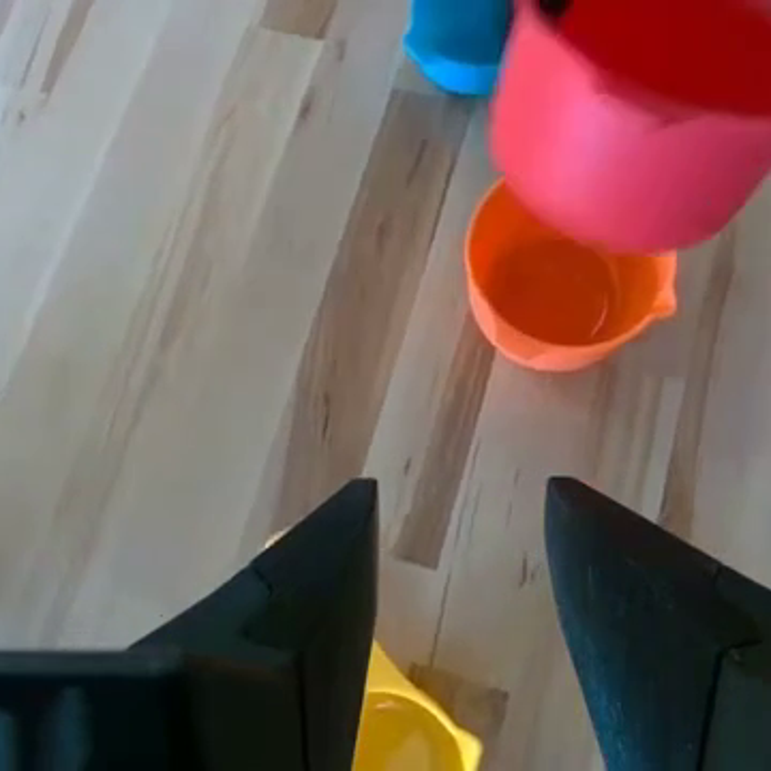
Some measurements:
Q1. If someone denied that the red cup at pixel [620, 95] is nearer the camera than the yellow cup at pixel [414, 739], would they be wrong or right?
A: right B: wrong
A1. B

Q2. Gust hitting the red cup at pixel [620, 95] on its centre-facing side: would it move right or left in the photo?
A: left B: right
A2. B

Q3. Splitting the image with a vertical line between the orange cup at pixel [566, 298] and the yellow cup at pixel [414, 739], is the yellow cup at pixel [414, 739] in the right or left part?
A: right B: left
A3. B

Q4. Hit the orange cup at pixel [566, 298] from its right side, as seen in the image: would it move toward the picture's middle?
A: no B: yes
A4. B

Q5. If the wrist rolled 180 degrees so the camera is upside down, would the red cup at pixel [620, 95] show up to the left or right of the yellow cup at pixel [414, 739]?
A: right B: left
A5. B

